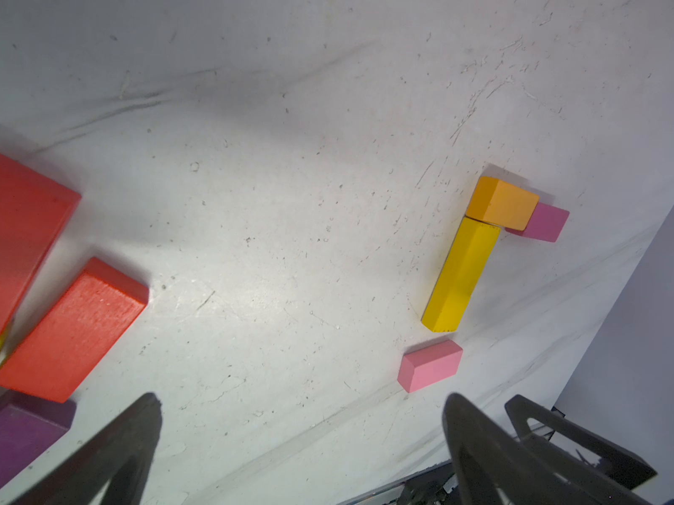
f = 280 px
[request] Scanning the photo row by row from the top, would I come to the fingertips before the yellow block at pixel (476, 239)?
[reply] No.
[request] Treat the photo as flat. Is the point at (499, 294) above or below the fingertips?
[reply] In the photo, the point at (499, 294) is above the fingertips.
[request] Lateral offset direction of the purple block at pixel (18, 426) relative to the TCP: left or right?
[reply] That's left.
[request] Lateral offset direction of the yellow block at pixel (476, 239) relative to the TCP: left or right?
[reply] That's right.
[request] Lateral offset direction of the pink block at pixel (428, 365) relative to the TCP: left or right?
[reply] That's right.
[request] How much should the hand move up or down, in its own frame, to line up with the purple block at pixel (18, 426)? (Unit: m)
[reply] The up/down offset of the purple block at pixel (18, 426) from the tool axis, in the end effector's frame, is 0.034 m down.
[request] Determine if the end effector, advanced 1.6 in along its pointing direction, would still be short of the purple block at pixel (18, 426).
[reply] no
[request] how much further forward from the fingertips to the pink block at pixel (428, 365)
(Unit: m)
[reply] The pink block at pixel (428, 365) is 0.116 m ahead.
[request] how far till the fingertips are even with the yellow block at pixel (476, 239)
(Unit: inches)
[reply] 5.2 in ahead.
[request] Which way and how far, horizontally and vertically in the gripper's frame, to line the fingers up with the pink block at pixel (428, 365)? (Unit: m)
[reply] To line the gripper up with the pink block at pixel (428, 365) in its own frame, it should move 0.108 m right and 0.109 m down.
